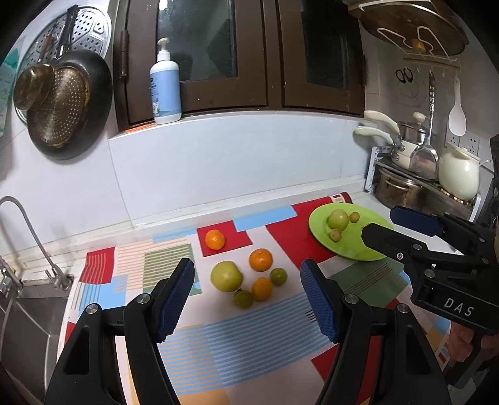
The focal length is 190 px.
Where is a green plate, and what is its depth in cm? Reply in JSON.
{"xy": [351, 246], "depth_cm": 35.5}
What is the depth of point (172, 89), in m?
0.295
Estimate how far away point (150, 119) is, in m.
0.350
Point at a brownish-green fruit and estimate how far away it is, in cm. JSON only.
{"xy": [338, 220], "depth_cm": 39.1}
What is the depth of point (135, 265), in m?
0.335
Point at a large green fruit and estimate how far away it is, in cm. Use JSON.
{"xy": [226, 277], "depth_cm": 27.2}
